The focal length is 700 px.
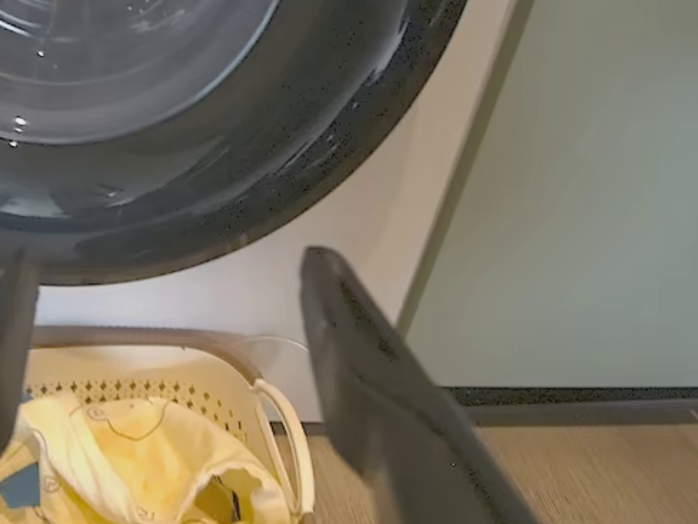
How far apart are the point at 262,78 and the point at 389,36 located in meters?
0.078

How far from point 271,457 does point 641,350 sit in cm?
38.5

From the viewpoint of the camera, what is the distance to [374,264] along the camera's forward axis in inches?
22.62

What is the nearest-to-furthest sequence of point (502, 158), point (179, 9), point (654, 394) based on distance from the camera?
point (179, 9) → point (502, 158) → point (654, 394)

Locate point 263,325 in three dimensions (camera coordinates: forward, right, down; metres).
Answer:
(0.594, -0.071, 0.054)

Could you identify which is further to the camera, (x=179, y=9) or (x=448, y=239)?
(x=448, y=239)

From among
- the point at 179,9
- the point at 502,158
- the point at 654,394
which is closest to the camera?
the point at 179,9

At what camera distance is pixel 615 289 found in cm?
66.4

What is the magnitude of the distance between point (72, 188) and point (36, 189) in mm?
24

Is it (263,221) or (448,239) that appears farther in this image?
(448,239)

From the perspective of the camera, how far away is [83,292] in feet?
1.734

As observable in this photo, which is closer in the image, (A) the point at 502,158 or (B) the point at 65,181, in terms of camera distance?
(B) the point at 65,181

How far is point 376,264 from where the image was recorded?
575mm

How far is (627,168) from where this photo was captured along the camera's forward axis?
1.884 feet

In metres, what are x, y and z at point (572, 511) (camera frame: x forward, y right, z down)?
(0.736, 0.195, 0.224)

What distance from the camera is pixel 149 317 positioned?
0.560 meters

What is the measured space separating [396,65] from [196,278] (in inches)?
9.17

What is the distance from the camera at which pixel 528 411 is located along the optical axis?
78.1cm

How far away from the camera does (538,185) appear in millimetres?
563

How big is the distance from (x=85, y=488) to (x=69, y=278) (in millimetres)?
137

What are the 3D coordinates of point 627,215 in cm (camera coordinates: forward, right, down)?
(60.8, 21.0, -3.9)

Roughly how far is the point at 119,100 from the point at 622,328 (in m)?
0.495

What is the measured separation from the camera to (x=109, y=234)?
0.452 metres
